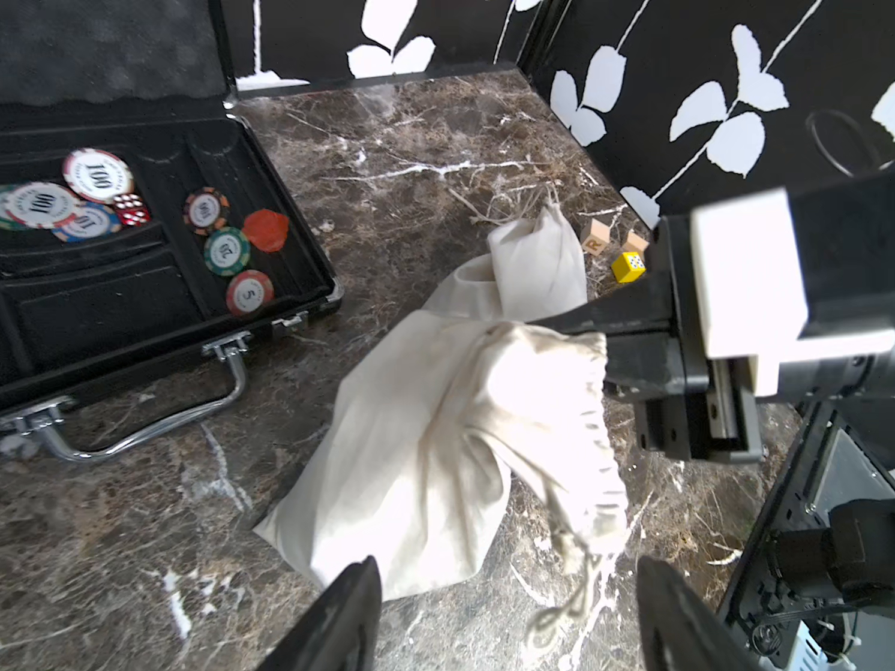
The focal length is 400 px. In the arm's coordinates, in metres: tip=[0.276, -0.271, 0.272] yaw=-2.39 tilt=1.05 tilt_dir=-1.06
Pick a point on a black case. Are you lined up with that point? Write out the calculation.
Black case: pixel (66, 323)
Going straight down, the gripper lands at: (400, 591)
Error right in the picture ~ -0.235 m
Error up in the picture ~ 0.155 m
Picture right, in the arm's axes = (cos(yaw), sin(yaw)) = (cos(-2.39), sin(-2.39)) = (-0.731, -0.683)
Picture up, in the arm's axes = (-sin(yaw), cos(yaw)) = (0.683, -0.731)
Move = error right * picture right + error up * picture up = -0.235 * (-0.731, -0.683) + 0.155 * (0.683, -0.731) = (0.278, 0.047) m
New position = tip + move = (0.276, -0.271) + (0.278, 0.047) = (0.554, -0.224) m
Distance to move = sqrt(0.278**2 + 0.047**2) = 0.282 m
Lined up (within 0.02 m)? 0.282 >= 0.02, so no
